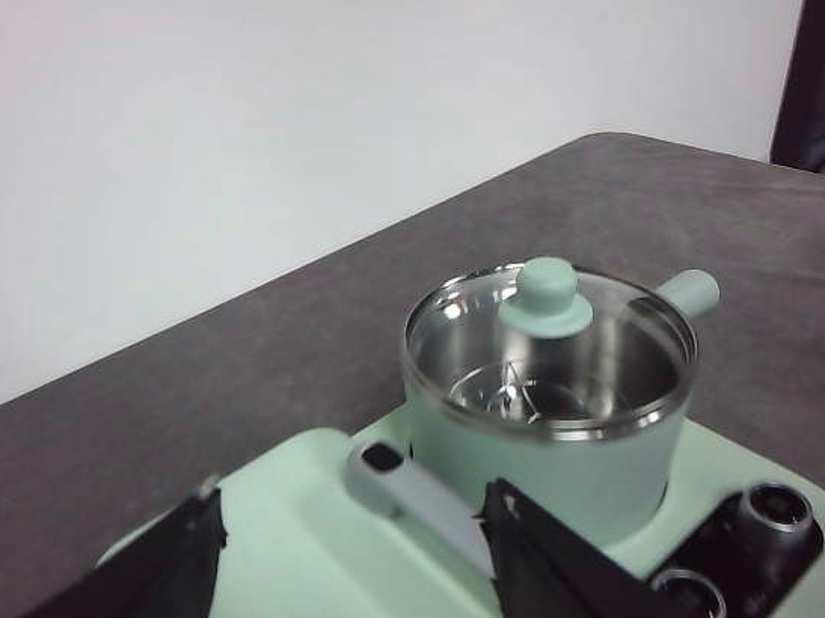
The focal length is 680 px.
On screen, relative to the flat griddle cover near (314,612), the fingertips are higher.
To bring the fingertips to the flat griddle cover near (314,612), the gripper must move 0.020 m left, 0.166 m down and 0.157 m forward.
